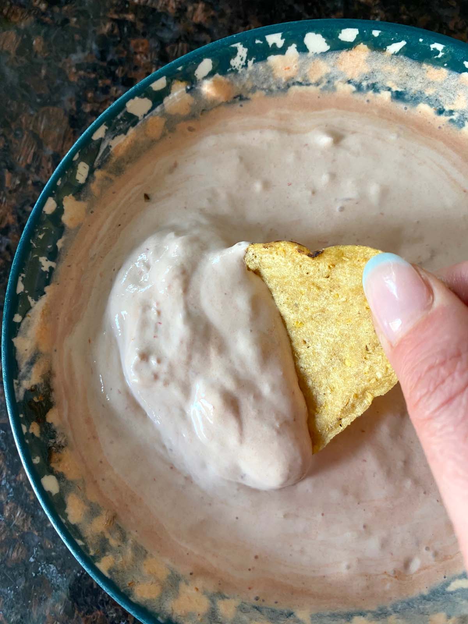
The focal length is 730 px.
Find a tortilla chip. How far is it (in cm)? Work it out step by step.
Pixel: (326, 329)
Opposite edges: (299, 245), (354, 419)
Size in the image = sqrt((354 - 299)^2 + (419 - 245)^2) = 182 px
Physical size ≈ 3.6 cm
Distance from the camera = focal length * physical size / size in the image = 730 * 3.6 / 182 = 14.4 cm
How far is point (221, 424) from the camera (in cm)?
14.7
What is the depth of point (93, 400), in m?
0.161
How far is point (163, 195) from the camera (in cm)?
16.5
